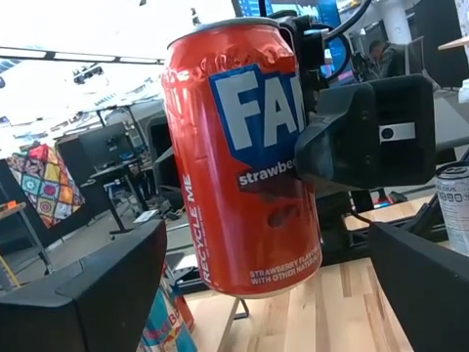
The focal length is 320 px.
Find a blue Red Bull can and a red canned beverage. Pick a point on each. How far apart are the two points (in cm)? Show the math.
Blue Red Bull can: at (165, 336), depth ≈ 35.7 cm
Red canned beverage: at (231, 77), depth ≈ 12.4 cm
Gap across the image ≈ 23.3 cm
Depth gap = 35.7 − 12.4 = 23.3 cm
Total distance = √(gap across the image² + depth gap²) = √(23.3² + 23.3²) = 33.0 cm
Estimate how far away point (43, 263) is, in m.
4.086
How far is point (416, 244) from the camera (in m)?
0.084
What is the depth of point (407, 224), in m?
0.537
